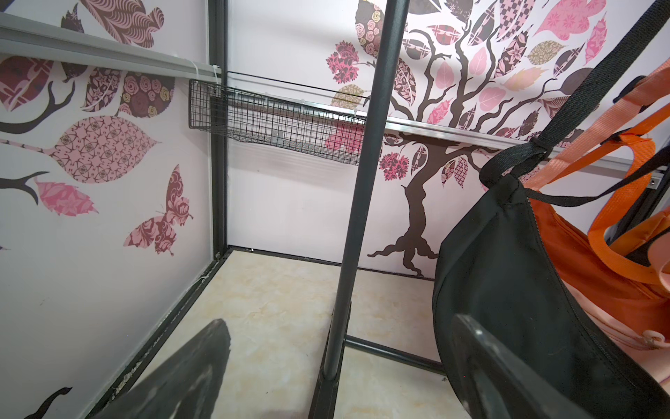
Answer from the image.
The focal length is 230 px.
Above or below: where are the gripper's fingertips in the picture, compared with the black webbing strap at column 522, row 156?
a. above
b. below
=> b. below
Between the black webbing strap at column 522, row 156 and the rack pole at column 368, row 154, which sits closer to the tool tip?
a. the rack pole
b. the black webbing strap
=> a. the rack pole
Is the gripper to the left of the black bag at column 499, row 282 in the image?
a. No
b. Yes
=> b. Yes
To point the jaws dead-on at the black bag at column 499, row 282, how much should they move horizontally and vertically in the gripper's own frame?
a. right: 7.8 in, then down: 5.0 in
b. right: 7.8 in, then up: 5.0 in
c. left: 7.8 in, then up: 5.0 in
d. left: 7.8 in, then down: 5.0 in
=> a. right: 7.8 in, then down: 5.0 in
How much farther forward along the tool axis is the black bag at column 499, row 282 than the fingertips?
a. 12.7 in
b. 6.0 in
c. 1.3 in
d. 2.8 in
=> b. 6.0 in
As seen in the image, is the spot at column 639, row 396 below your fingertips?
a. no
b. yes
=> b. yes
